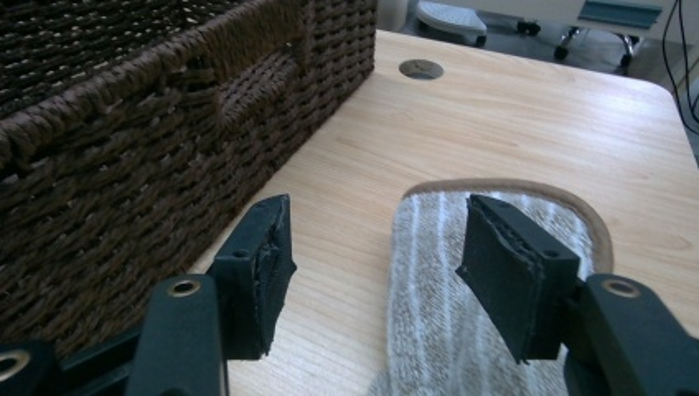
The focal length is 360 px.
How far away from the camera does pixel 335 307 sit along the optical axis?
0.20 m

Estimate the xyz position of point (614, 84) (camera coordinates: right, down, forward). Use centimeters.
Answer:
(28.2, -12.0, 37.8)

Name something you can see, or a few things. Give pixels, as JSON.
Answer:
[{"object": "fabric", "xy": [437, 248]}]

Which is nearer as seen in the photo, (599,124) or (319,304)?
(319,304)

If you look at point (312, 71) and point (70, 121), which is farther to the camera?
point (312, 71)

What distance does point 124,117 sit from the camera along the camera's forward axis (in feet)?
0.49

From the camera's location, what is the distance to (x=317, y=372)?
17.5 centimetres

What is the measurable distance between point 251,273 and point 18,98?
378 mm

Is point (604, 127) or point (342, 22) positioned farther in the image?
point (604, 127)

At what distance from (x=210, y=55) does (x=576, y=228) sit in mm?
193

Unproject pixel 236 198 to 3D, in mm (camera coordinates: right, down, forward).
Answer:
(-73, 1, 233)

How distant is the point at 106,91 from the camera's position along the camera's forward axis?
0.14m

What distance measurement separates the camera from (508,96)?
1.176ft

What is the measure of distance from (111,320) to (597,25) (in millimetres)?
1579

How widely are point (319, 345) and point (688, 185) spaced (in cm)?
29.9

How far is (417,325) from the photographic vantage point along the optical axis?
0.524 ft

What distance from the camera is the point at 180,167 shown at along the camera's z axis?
183mm

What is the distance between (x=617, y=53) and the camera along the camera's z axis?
1.79m
